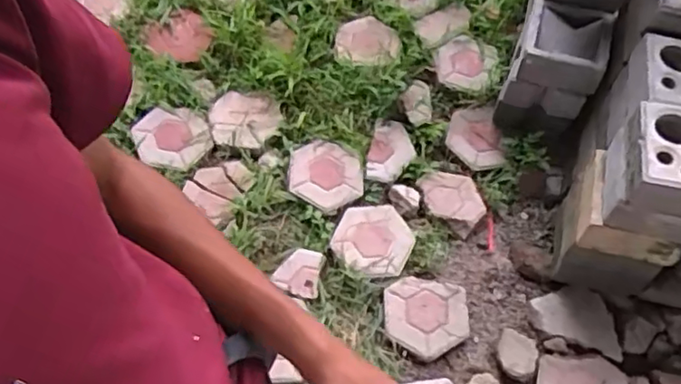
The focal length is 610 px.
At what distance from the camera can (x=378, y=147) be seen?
169.3cm

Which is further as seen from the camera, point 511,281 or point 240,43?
point 240,43

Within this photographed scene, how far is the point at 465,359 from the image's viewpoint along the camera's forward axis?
147.5 cm

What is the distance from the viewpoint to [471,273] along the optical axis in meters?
1.585

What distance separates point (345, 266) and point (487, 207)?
1.440 ft

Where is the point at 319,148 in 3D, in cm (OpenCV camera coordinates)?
(-5.8, -12.0, 167.2)

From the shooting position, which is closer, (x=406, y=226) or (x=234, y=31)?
(x=406, y=226)

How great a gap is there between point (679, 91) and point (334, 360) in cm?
105.9

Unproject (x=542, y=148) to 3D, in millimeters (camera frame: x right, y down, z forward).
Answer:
(544, -116, 1639)

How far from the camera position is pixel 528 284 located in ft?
5.108

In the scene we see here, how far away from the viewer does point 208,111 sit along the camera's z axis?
1.709 meters

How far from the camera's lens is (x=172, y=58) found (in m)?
1.754

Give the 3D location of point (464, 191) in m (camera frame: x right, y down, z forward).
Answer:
(0.338, -0.001, 1.667)

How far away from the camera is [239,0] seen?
183.0 cm

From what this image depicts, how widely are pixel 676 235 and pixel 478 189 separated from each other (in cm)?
55.4

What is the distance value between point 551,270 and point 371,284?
1.484 ft

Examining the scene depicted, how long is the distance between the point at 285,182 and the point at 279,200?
0.169ft

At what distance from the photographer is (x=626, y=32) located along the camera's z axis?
139.4cm

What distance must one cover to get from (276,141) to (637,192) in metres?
0.918

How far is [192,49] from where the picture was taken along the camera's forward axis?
1.774 m
